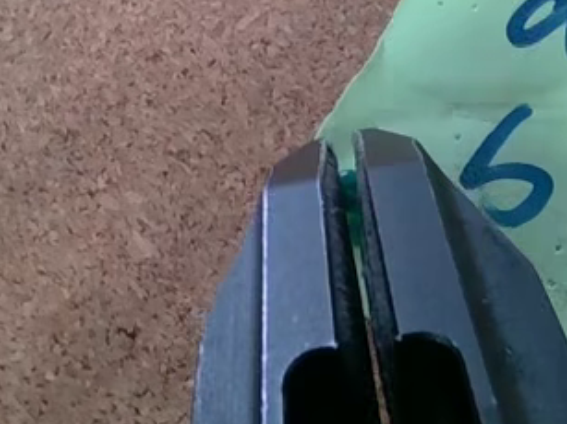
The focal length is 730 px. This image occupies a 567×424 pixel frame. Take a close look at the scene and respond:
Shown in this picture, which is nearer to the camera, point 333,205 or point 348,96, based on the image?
point 333,205

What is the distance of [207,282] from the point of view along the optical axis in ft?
0.39

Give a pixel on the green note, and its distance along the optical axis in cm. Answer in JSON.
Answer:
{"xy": [553, 106], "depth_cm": 12.3}

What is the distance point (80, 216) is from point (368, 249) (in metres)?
0.07

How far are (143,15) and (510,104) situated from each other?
7.1 cm

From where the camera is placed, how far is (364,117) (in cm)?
12.6

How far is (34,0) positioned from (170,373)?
0.267ft

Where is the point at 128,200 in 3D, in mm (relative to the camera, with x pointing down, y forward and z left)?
(-2, 127, 27)

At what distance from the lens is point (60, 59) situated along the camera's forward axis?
139mm

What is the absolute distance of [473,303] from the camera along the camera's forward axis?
0.07m

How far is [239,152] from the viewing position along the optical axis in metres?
0.13

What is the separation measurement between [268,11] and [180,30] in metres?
0.02

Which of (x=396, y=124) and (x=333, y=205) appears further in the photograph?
(x=396, y=124)

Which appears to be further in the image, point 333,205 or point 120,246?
point 120,246

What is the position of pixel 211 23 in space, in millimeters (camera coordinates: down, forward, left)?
(-37, 138, 14)

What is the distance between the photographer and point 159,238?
124 mm

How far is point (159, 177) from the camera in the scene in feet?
0.42

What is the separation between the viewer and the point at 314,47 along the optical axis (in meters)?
0.13
